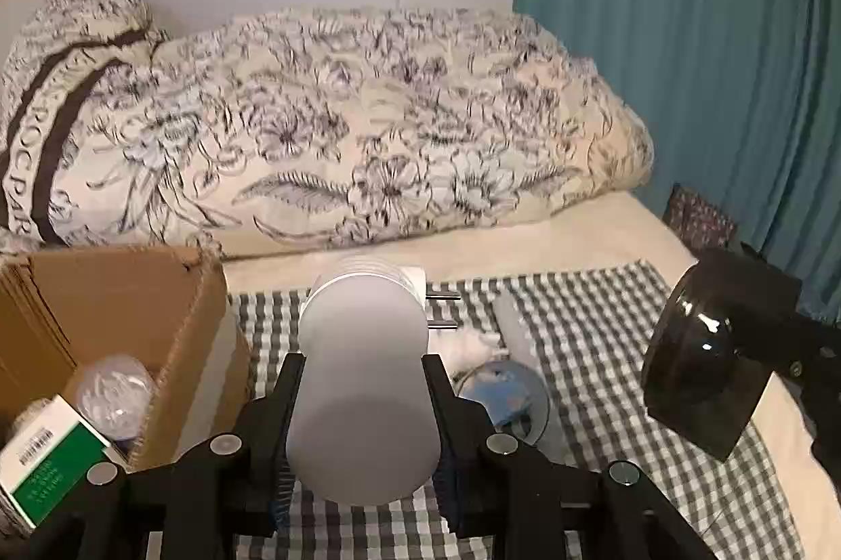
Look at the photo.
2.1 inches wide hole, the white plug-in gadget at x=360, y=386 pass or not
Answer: yep
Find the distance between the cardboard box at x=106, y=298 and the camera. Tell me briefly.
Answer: Depth: 12.5 inches.
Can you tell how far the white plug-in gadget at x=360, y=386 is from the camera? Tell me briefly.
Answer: Somewhere near 3.4 inches.
